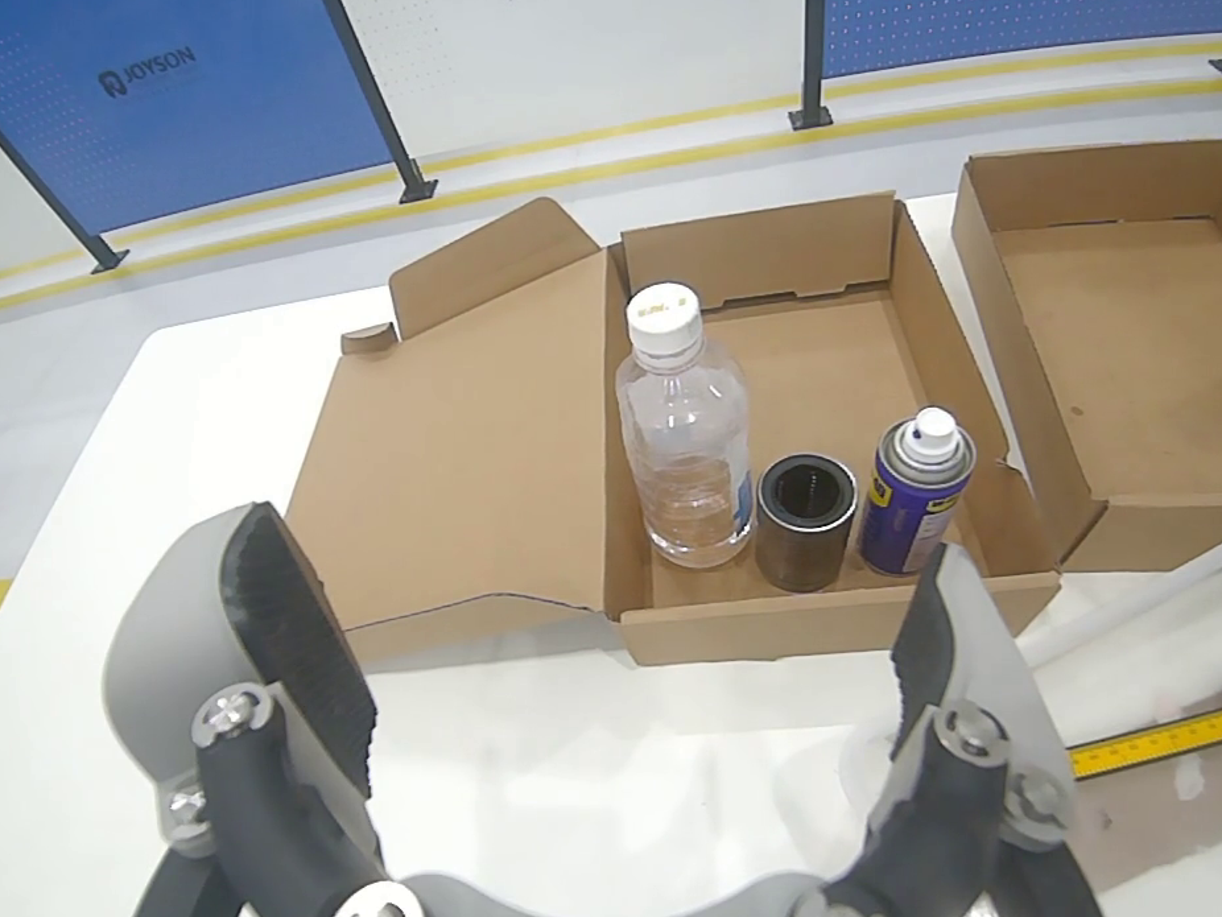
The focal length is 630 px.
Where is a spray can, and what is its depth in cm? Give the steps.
Position in the image: (923, 462)
Opposite edges: (873, 475), (953, 507)
Apparent span = sqrt((953 - 873)^2 + (507 - 475)^2) = 86 px
Physical span: about 3.9 cm
Depth = focal length * physical span / apparent span = 630 * 3.9 / 86 = 28.6 cm
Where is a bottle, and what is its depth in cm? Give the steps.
Position in the image: (682, 395)
Opposite edges: (623, 434), (747, 416)
Apparent span = sqrt((747 - 623)^2 + (434 - 416)^2) = 125 px
Physical span: about 6.1 cm
Depth = focal length * physical span / apparent span = 630 * 6.1 / 125 = 30.7 cm
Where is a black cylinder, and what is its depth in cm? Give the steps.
Position in the image: (806, 500)
Opposite edges: (758, 519), (850, 526)
Apparent span = sqrt((850 - 758)^2 + (526 - 519)^2) = 92 px
Physical span: about 4.5 cm
Depth = focal length * physical span / apparent span = 630 * 4.5 / 92 = 30.8 cm
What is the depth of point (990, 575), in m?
0.354
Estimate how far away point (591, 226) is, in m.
2.066
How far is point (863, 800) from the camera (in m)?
0.308
